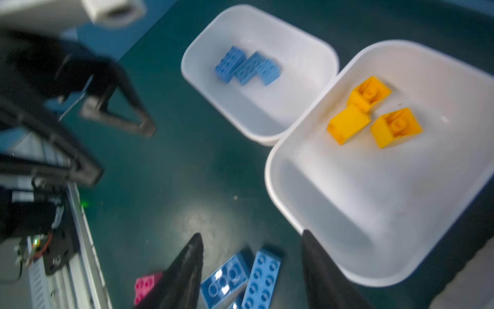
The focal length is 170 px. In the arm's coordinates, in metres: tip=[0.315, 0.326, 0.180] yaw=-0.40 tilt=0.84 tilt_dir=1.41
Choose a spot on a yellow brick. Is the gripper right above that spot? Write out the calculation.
Yellow brick: at (349, 122)
Spot straight below the gripper: (276, 220)
Offset right in the image ~ 0.106 m
Offset up in the image ~ 0.116 m
Image right, in the arm's axes = (cos(yaw), sin(yaw)) = (cos(-0.40), sin(-0.40)) = (0.921, -0.389)
Image up, in the arm's axes = (-sin(yaw), cos(yaw)) = (0.389, 0.921)
Move = offset right * image right + offset up * image up = 0.106 * (0.921, -0.389) + 0.116 * (0.389, 0.921) = (0.143, 0.066) m
Target = tip + move = (0.315, 0.326) + (0.143, 0.066) = (0.458, 0.392) m
Distance to move = sqrt(0.143**2 + 0.066**2) = 0.157 m
Lined up (within 0.02 m)? 0.157 >= 0.02, so no
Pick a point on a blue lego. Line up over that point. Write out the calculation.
Blue lego: at (258, 296)
Spot straight below the gripper: (276, 220)
Offset right in the image ~ -0.026 m
Offset up in the image ~ -0.080 m
Image right, in the arm's axes = (cos(yaw), sin(yaw)) = (cos(-0.40), sin(-0.40)) = (0.921, -0.389)
Image up, in the arm's axes = (-sin(yaw), cos(yaw)) = (0.389, 0.921)
Move = offset right * image right + offset up * image up = -0.026 * (0.921, -0.389) + (-0.080) * (0.389, 0.921) = (-0.055, -0.064) m
Target = tip + move = (0.315, 0.326) + (-0.055, -0.064) = (0.260, 0.262) m
Distance to move = sqrt((-0.055)**2 + (-0.064)**2) = 0.084 m
Lined up already (within 0.02 m)? 0.084 >= 0.02, so no
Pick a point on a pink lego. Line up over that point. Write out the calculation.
Pink lego: at (144, 283)
Spot straight below the gripper: (276, 220)
Offset right in the image ~ -0.194 m
Offset up in the image ~ -0.080 m
Image right, in the arm's axes = (cos(yaw), sin(yaw)) = (cos(-0.40), sin(-0.40)) = (0.921, -0.389)
Image up, in the arm's axes = (-sin(yaw), cos(yaw)) = (0.389, 0.921)
Move = offset right * image right + offset up * image up = -0.194 * (0.921, -0.389) + (-0.080) * (0.389, 0.921) = (-0.210, 0.002) m
Target = tip + move = (0.315, 0.326) + (-0.210, 0.002) = (0.105, 0.328) m
Distance to move = sqrt((-0.210)**2 + 0.002**2) = 0.210 m
Lined up already (within 0.02 m)? 0.210 >= 0.02, so no
